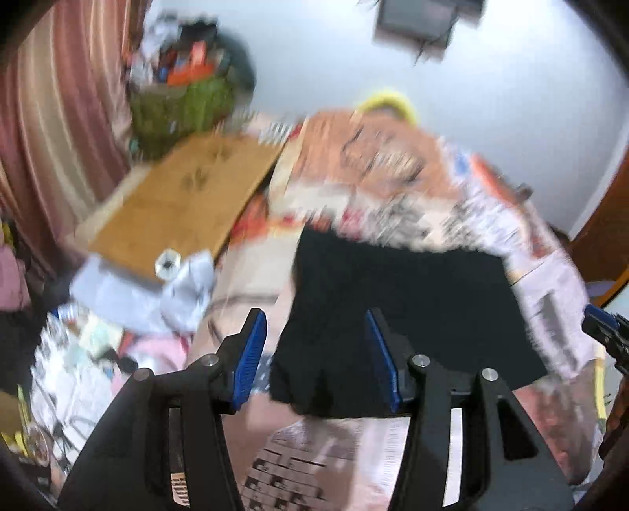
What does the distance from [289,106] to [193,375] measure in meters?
1.607

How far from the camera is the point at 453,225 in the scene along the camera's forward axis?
1.329 ft

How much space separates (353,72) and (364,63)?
88 mm

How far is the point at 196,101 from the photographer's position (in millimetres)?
980

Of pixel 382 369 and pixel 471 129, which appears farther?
pixel 471 129

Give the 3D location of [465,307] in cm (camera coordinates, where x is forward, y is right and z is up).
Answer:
(24.8, 18.2, -6.6)

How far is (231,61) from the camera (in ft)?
3.310

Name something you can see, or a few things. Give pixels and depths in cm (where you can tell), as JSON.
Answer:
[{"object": "striped curtain", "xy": [51, 130]}, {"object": "grey cloth", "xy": [184, 291], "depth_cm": 32.8}, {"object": "yellow ring", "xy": [393, 102]}, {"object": "small black garment", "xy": [401, 307], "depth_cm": 24.4}, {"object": "wooden board", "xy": [184, 204], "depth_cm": 46.8}, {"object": "small white cup", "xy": [168, 263], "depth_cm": 35.8}]

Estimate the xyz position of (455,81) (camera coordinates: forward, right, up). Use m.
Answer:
(0.964, 0.818, 1.002)

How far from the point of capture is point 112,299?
0.377 meters

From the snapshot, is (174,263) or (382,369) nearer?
(382,369)

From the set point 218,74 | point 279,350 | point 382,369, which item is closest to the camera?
point 382,369

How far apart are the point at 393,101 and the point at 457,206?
3.535 ft

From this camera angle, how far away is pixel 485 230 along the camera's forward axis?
40.7 cm

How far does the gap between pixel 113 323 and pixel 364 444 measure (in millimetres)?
500

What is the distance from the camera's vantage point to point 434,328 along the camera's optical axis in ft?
0.747

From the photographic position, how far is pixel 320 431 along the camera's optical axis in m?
0.168

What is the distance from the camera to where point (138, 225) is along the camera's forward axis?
1.361 ft
